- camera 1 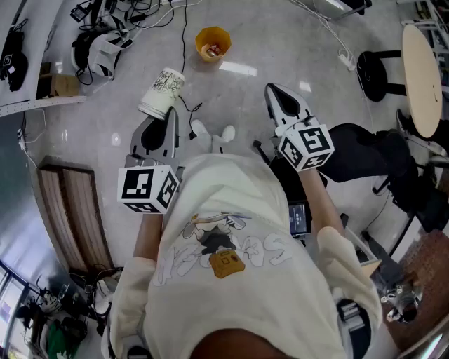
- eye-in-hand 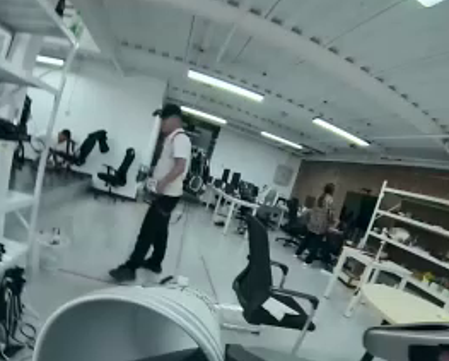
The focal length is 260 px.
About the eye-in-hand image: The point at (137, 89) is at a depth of 17.8 ft.
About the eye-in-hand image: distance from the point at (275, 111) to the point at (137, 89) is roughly 9.8 ft
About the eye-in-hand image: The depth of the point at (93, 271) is 7.1 ft.
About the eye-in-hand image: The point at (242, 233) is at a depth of 18.5 ft.
